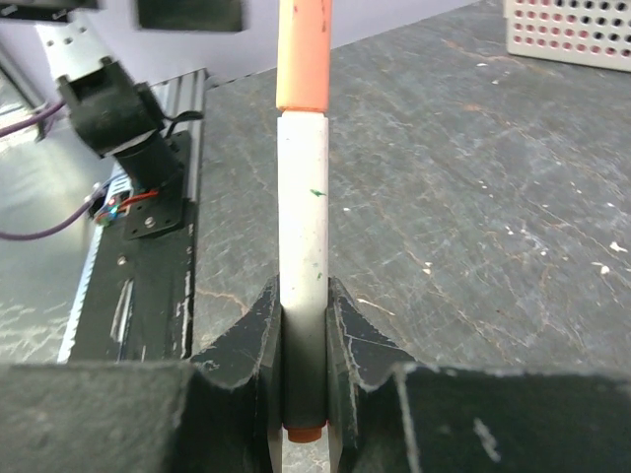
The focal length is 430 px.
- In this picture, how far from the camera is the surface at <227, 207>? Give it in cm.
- 47.8 cm from the camera.
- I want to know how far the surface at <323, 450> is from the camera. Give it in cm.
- The surface at <323, 450> sits about 28.1 cm away.
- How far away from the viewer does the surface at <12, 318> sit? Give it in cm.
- Roughly 43.6 cm.
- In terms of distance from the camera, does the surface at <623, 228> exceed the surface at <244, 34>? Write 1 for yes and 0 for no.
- 0
